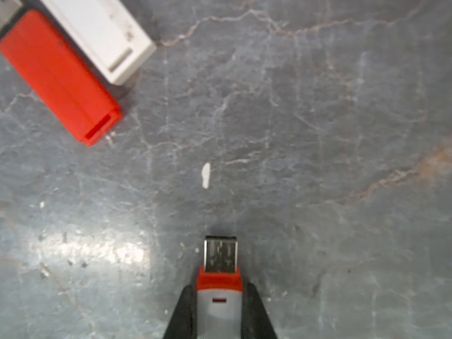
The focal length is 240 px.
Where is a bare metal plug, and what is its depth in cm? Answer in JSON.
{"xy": [220, 254], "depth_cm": 9.0}
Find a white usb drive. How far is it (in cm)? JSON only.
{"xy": [218, 321], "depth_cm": 8.6}
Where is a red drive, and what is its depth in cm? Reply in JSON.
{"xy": [59, 81], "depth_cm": 7.5}
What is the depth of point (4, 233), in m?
0.09
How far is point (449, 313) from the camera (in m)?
0.10
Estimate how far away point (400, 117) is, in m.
0.09
